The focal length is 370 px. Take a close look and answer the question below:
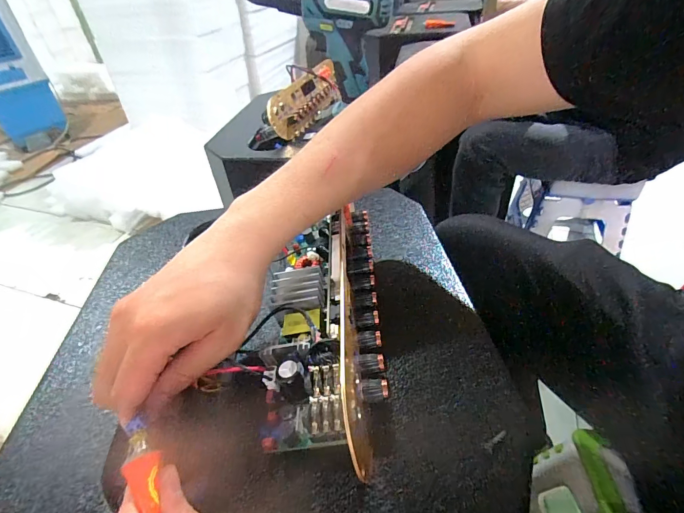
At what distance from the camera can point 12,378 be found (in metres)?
0.978

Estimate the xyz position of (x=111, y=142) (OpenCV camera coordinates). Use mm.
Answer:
(-1207, -598, 1887)

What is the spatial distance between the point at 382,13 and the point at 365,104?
254 mm

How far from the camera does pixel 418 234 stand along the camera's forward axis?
0.391 metres

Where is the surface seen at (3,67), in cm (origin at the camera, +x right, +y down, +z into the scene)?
(-167.2, -93.4, 176.3)

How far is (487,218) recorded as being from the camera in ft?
1.861

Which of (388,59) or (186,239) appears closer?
(186,239)

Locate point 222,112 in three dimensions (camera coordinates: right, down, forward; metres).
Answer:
(-0.661, -0.801, 2.003)

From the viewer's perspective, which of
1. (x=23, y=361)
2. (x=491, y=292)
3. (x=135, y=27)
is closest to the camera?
(x=491, y=292)

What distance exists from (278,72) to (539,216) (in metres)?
1.780

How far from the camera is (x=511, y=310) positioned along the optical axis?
0.547 m

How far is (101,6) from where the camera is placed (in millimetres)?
1484

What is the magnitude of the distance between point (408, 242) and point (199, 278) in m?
0.226

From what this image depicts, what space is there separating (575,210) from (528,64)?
95.2cm

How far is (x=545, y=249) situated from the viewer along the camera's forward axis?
0.532m

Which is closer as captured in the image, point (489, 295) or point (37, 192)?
point (489, 295)

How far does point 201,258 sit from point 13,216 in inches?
75.20

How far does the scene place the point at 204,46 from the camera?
1.606 meters

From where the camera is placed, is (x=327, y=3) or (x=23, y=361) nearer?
(x=327, y=3)

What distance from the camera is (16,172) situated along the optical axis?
188.6 centimetres

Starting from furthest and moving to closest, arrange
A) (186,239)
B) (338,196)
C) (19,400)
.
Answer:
(19,400) → (186,239) → (338,196)

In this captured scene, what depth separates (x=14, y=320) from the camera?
112.8cm

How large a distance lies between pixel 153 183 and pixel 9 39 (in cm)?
115.5
